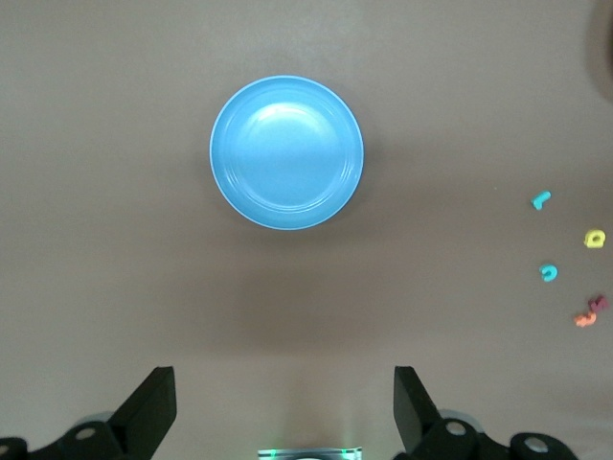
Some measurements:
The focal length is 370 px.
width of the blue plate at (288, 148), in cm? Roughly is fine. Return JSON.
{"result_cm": 20}
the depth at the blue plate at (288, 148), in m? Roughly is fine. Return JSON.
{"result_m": 0.49}
